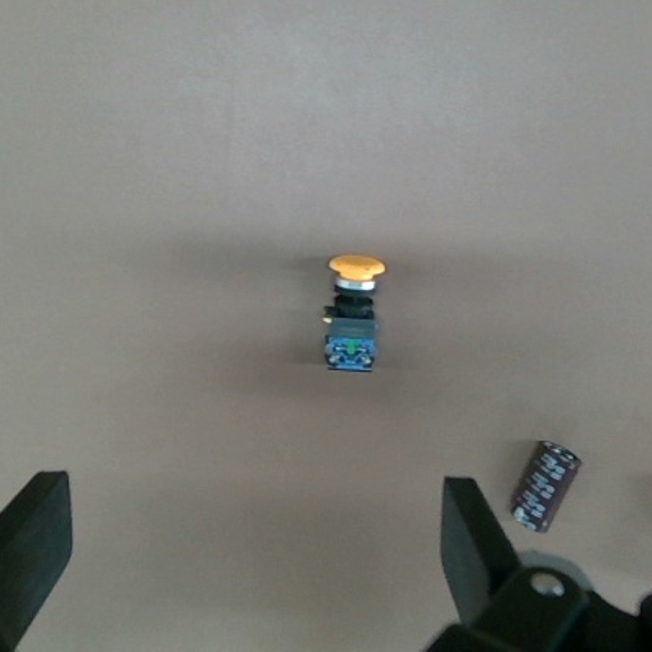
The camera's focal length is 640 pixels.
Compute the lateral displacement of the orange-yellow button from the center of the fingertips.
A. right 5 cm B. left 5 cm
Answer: A.
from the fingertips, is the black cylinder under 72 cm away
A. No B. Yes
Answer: B.
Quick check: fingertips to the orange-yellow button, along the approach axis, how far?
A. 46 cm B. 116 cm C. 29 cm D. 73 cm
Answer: C.
